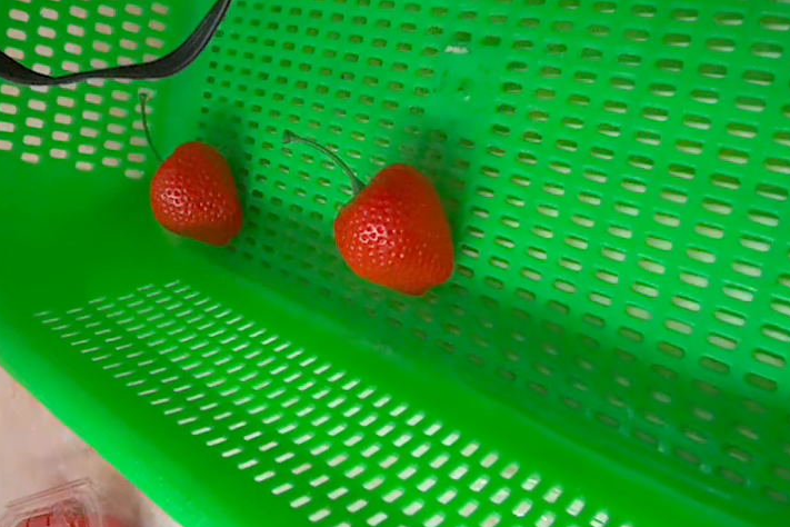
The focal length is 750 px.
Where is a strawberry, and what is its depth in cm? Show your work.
Location: (190, 187)
Edges: (185, 237), (215, 149)
Size in pixels = √((215 − 185)² + (237 − 149)²) = 93 px
Physical size ≈ 3.8 cm
Depth = focal length × physical size ÷ size in pixels = 750 × 3.8 ÷ 93 = 30.6 cm
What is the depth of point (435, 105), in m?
0.270
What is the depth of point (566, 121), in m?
0.240
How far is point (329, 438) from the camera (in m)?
0.238
